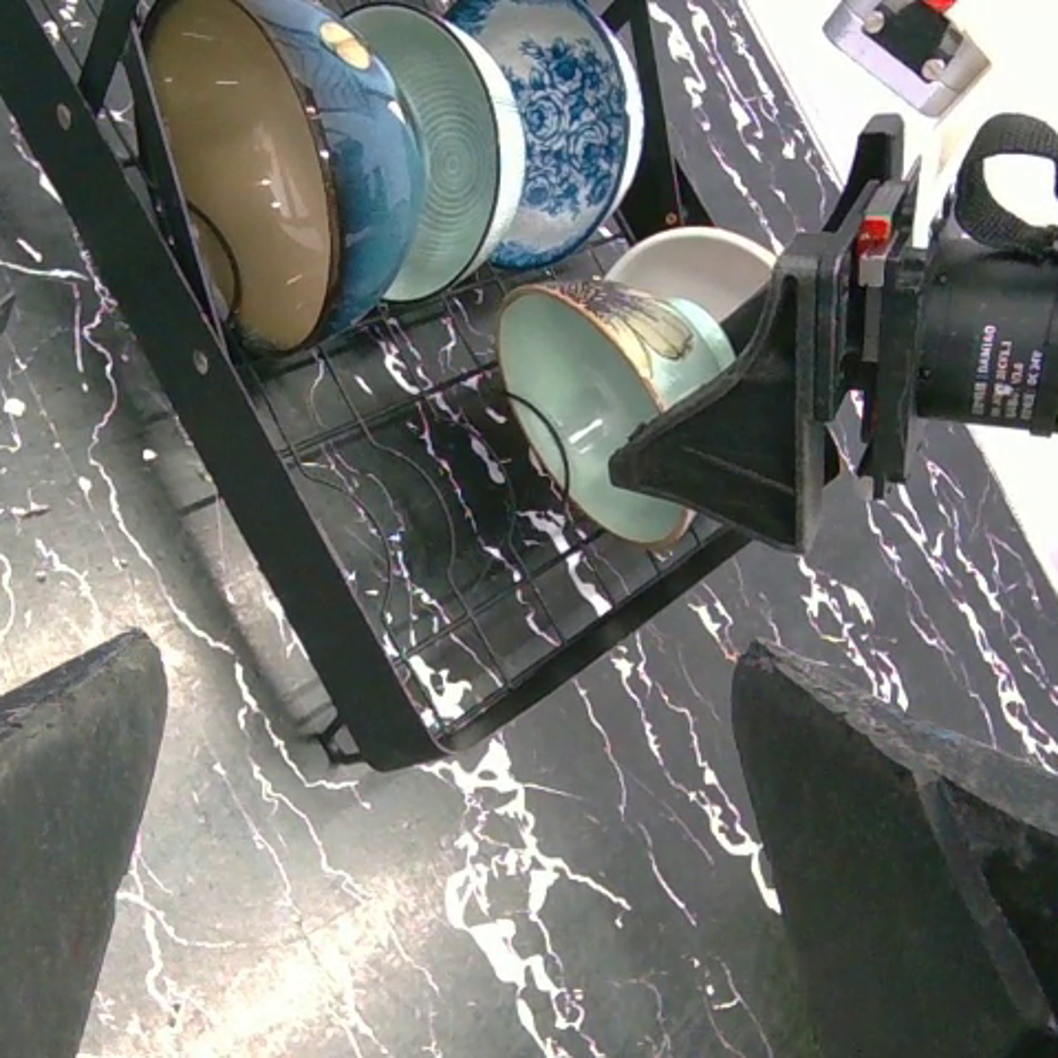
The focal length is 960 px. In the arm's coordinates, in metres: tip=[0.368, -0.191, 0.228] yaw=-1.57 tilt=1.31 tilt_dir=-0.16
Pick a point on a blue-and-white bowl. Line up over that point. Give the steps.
Blue-and-white bowl: pixel (565, 126)
Spot straight below the gripper: (116, 791)
Gap right in the picture: about 0.139 m
Gap up in the picture: about 0.296 m
Picture right, in the arm's axes = (cos(yaw), sin(yaw)) = (cos(-1.57), sin(-1.57)) = (0.001, -1.000)
Picture up, in the arm's axes = (-sin(yaw), cos(yaw)) = (1.000, 0.001)
Move = gap right * picture right + gap up * picture up = 0.139 * (0.001, -1.000) + 0.296 * (1.000, 0.001) = (0.296, -0.139) m
Target = tip + move = (0.368, -0.191) + (0.296, -0.139) = (0.664, -0.330) m
Distance to move = sqrt(0.296^2 + (-0.139)^2) = 0.327 m
Already lined up (within 0.02 m)? 0.327 >= 0.02, so no
